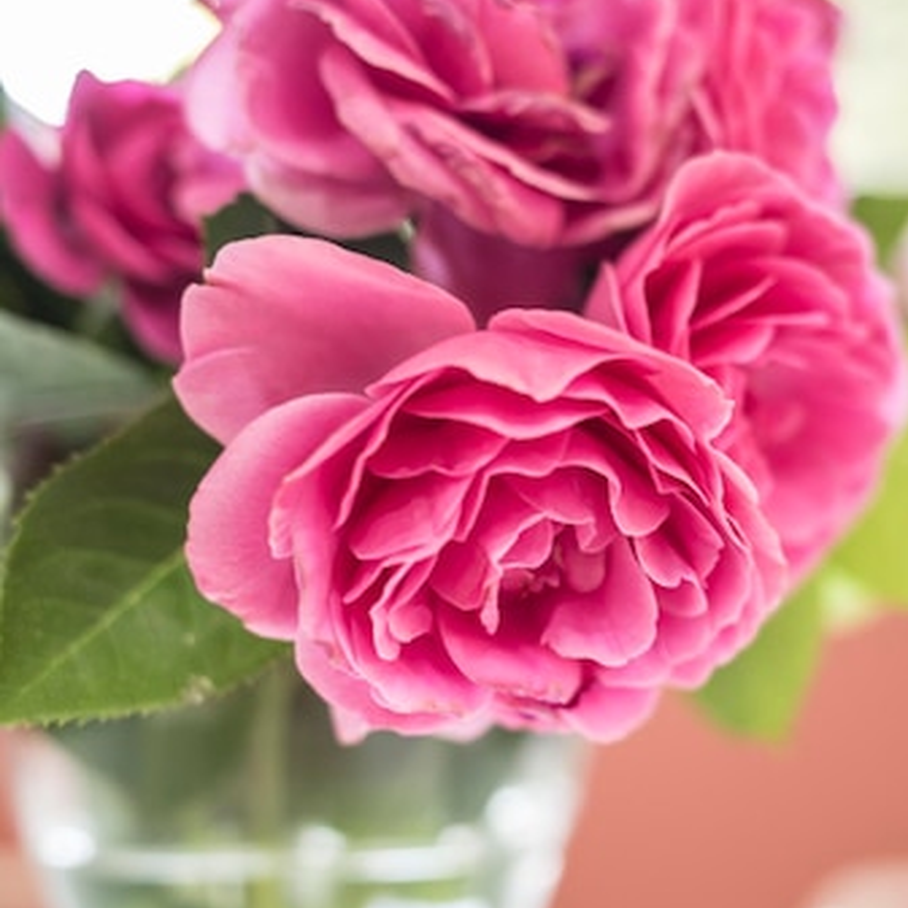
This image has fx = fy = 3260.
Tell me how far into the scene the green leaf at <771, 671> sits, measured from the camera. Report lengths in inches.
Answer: 22.9 in
